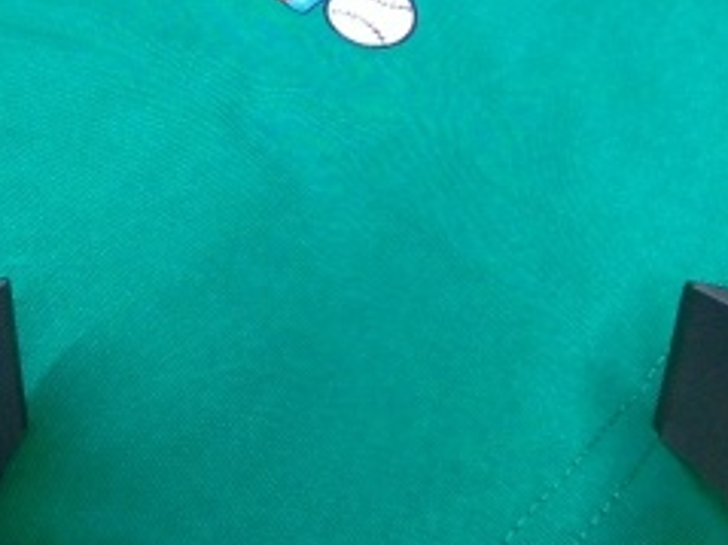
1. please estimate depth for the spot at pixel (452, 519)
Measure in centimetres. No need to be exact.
Approximately 9 cm.
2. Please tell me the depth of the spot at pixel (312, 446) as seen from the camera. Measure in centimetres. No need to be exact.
The camera is 9 cm from the spot at pixel (312, 446).
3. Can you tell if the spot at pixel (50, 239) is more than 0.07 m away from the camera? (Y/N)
Y.
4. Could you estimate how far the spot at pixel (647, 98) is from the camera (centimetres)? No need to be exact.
Looks like 14 cm.
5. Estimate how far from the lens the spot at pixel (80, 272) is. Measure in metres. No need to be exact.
The spot at pixel (80, 272) sits about 0.09 m away.
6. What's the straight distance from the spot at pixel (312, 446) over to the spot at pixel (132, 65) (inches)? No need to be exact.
Around 3 in.
